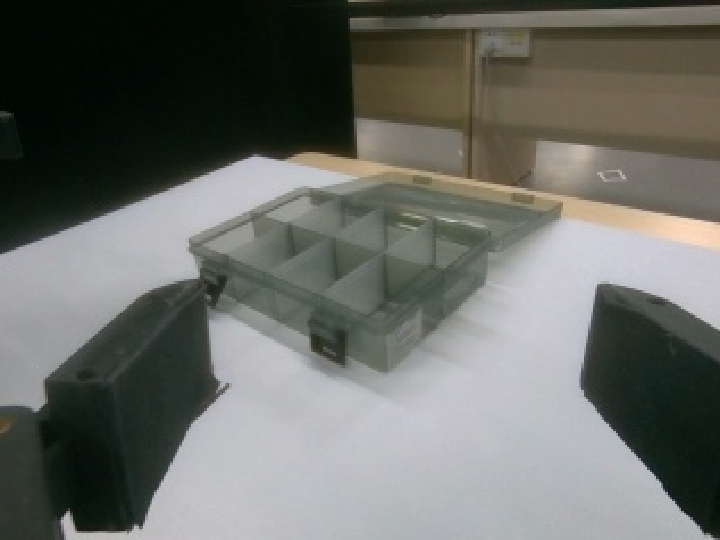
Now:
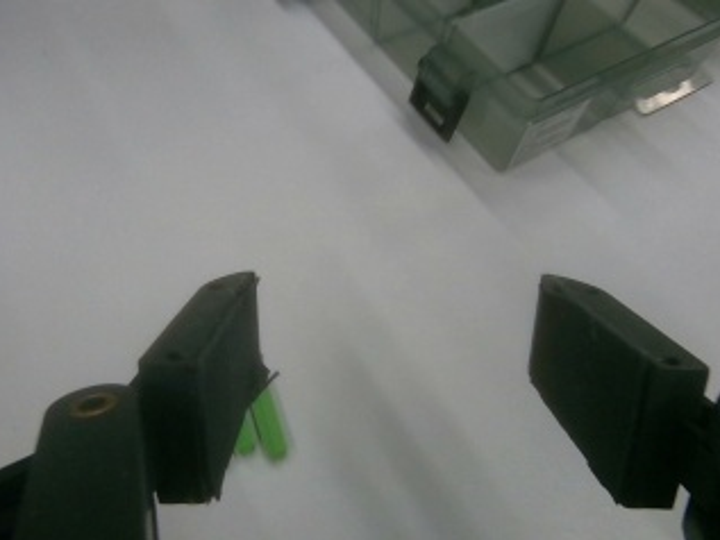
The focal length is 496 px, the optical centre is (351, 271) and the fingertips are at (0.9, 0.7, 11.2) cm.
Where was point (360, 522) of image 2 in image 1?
out of view
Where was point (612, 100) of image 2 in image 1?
[438, 306]
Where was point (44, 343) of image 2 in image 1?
out of view
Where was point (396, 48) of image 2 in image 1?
[293, 321]
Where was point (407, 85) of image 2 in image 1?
[306, 339]
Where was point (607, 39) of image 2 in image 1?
[425, 275]
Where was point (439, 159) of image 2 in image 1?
[343, 379]
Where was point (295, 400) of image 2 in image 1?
out of view
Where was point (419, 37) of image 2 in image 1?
[305, 309]
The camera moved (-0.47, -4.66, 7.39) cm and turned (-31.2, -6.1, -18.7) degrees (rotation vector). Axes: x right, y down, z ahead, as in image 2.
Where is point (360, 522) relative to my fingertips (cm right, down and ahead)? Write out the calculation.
In image 1: out of view, so can't triangulate
Depth by eye ≈ 14.5 cm
Right of the camera = (x - centre x) · depth / focal length = (360 - 351) · 14.5 / 496 = 0.3 cm
Down from the camera = (y - centre y) · depth / focal length = (522 - 271) · 14.5 / 496 = 7.3 cm
From the fingertips = (right, down, depth) - fingertips = (0.3, 7.3, 14.5) - (0.9, 0.7, 11.2) = (-0.6, 6.6, 3.3) cm
Between the fingers? no
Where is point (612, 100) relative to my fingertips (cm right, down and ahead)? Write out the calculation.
In image 1: (438, 306)
Lens distortion: small
With the camera's turn undone = (438, 306) rotated by (31.2, 6.1, 18.7) degrees = (536, 61)
Parallax in x = 536 - 612 = -76 px
Pixels from centre = 536 - 351 = 185 px
Depth = (focal length · move right - pixels from centre · move ahead) / parallax = (496 · (-0.47) - 185 · 7.39) / (-76) = (-233.12 - 1367.15) / (-76) = -1600.27 / (-76) = 21.1 cm
Right of the camera ≈ 11.2 cm
Down from the camera ≈ -7.4 cm
From the fingertips = (right, down, depth) - fingertips = (11.2, -7.4, 21.1) - (0.9, 0.7, 11.2) = (10.3, -8.1, 9.9) cm
Between the fingers? no
